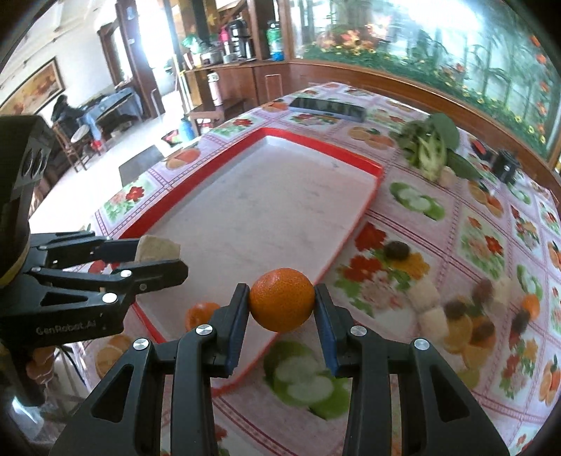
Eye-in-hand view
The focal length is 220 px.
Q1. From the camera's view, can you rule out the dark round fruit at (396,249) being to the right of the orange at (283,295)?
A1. no

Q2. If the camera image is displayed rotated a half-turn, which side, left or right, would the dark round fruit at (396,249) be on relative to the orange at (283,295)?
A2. left

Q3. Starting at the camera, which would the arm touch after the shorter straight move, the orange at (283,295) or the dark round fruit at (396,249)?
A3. the orange

